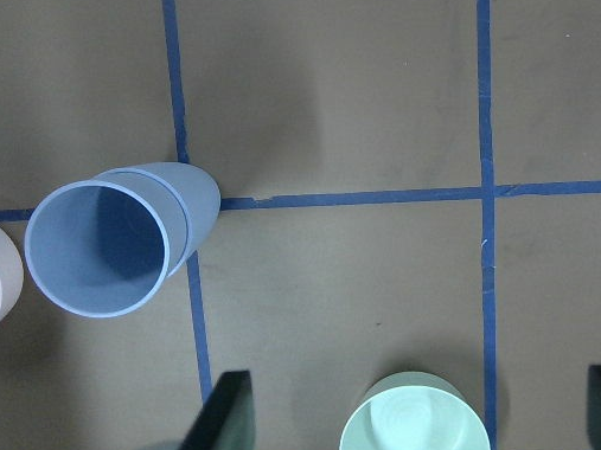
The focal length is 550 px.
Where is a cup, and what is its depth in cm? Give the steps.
Pixel: (414, 420)
Edges: (350, 418), (479, 418)
Span in the image = 479 - 350 = 129 px
Real span: about 10.9 cm
Depth = focal length * real span / span in the image = 550 * 10.9 / 129 = 46.5 cm
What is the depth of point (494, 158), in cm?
43.6
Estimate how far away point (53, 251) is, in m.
0.339
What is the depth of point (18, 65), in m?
0.440
